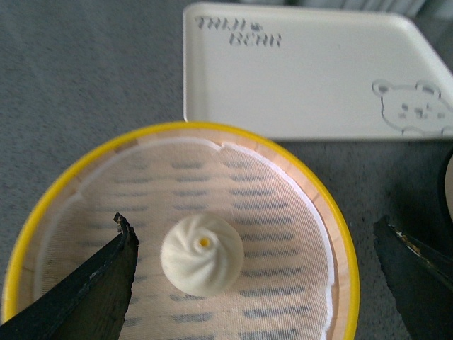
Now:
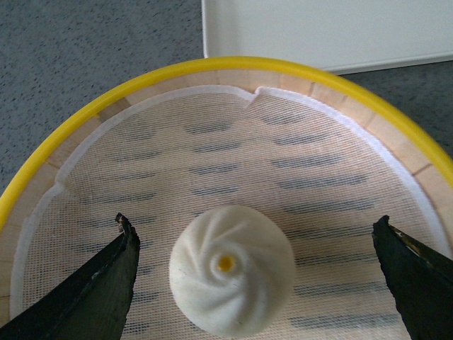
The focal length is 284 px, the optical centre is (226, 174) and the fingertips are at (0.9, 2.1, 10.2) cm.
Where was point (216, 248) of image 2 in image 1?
[198, 233]
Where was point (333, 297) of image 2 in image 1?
[266, 276]
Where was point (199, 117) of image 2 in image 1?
[181, 157]
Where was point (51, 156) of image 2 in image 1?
[79, 172]
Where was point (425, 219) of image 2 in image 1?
[319, 228]
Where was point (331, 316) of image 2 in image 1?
[265, 288]
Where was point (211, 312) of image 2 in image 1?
[192, 274]
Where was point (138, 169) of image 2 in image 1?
[135, 189]
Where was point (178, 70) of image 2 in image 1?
[175, 126]
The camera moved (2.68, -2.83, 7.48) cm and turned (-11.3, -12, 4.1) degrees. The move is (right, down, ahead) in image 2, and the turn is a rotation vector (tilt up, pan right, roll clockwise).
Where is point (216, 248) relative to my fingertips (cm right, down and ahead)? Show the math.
Match in image 1: (198, 233)
Lens distortion: small
Corrected for the turn = (198, 233) rotated by (11.3, 12, -4.1) degrees = (260, 176)
Disparity in y = 176 − 248 = -72 px
Pixels from centre = 176 − 174 = 2 px
Depth = (focal length × move down − pixels from centre × move ahead) ÷ disparity = (284 × (-2.83) − 2 × 7.48) ÷ (-72) = (-803.72 − 14.96) ÷ (-72) = -818.68 ÷ (-72) = 11.4 cm
Right of the camera = (x − centre x) × depth ÷ focal length = (216 − 226) × 11.4 ÷ 284 = -0.4 cm
Down from the camera = (y − centre y) × depth ÷ focal length = (248 − 174) × 11.4 ÷ 284 = 3.0 cm
From the fingertips = (right, down, depth) − fingertips = (-0.4, 3.0, 11.4) − (0.9, 2.1, 10.2) = (-1.3, 0.9, 1.2) cm
If I closed now, would that point be between the fingertips? maybe
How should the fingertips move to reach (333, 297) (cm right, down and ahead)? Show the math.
Match in image 1: (266, 276)
Lens distortion: small
Corrected for the turn = (266, 276) rotated by (11.3, 12, -4.1) degrees = (331, 215)
Disparity in y = 215 − 297 = -82 px
Pixels from centre = 215 − 174 = 41 px
Depth = (focal length × move down − pixels from centre × move ahead) ÷ disparity = (284 × (-2.83) − 41 × 7.48) ÷ (-82) = (-803.72 − 306.68) ÷ (-82) = -1110.4 ÷ (-82) = 13.5 cm
Right of the camera = (x − centre x) × depth ÷ focal length = (333 − 226) × 13.5 ÷ 284 = 5.1 cm
Down from the camera = (y − centre y) × depth ÷ focal length = (297 − 174) × 13.5 ÷ 284 = 5.8 cm
From the fingertips = (right, down, depth) − fingertips = (5.1, 5.8, 13.5) − (0.9, 2.1, 10.2) = (4.2, 3.7, 3.3) cm
If I closed now, would that point be between the fingertips? no
